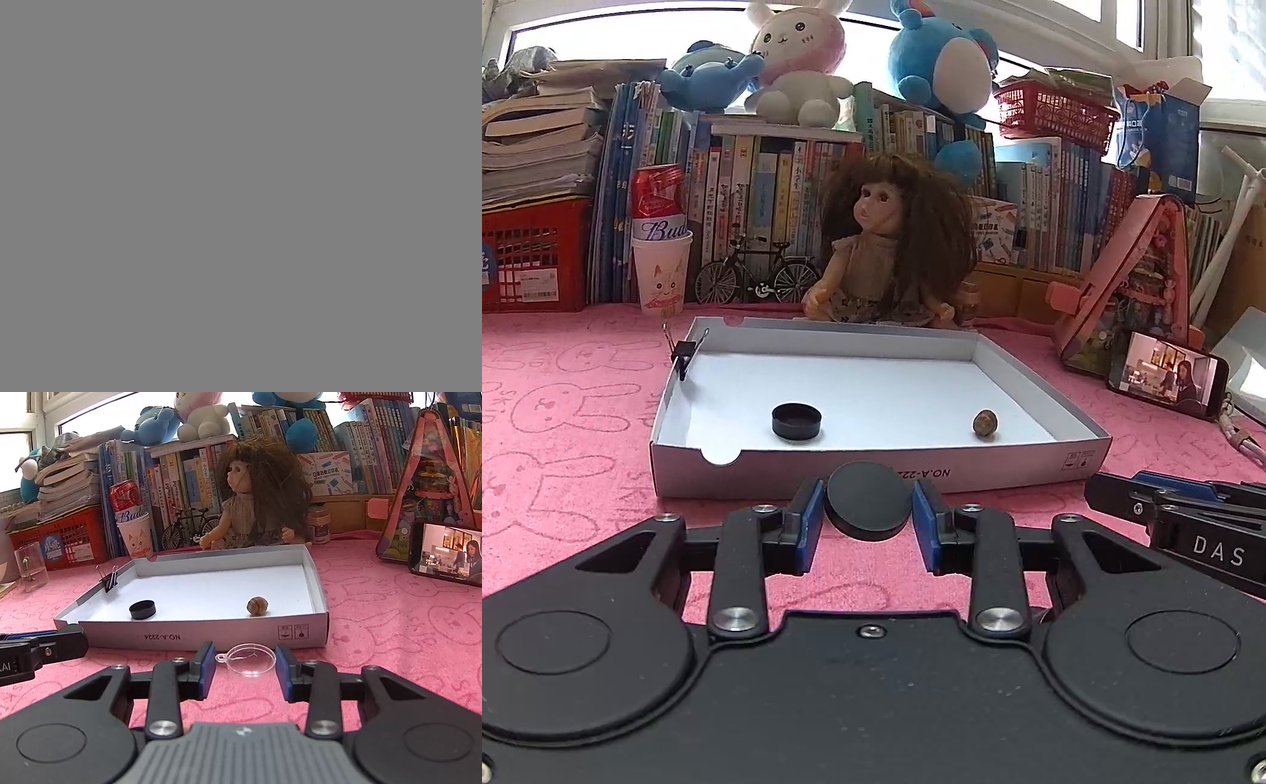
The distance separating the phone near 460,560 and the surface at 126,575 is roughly 20.5 inches.
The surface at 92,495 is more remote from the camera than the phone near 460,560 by 11.1 inches.
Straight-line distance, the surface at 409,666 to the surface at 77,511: 28.3 inches.
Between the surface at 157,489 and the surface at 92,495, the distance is 6.5 inches.
